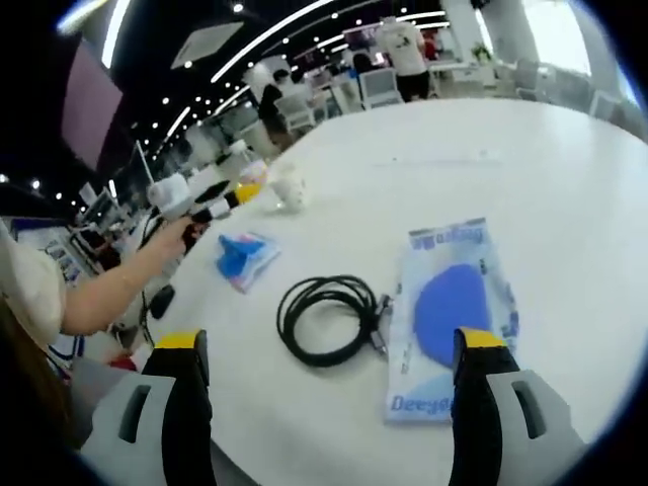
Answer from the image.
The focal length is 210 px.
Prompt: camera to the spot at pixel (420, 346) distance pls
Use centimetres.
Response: 16.4 centimetres

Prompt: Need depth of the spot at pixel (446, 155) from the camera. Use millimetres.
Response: 370 millimetres

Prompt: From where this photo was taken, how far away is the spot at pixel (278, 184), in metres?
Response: 0.387 metres

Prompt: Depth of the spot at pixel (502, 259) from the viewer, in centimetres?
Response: 18.4 centimetres

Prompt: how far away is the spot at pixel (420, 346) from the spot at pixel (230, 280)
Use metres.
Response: 0.322 metres

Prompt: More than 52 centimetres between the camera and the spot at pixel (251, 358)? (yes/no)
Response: No

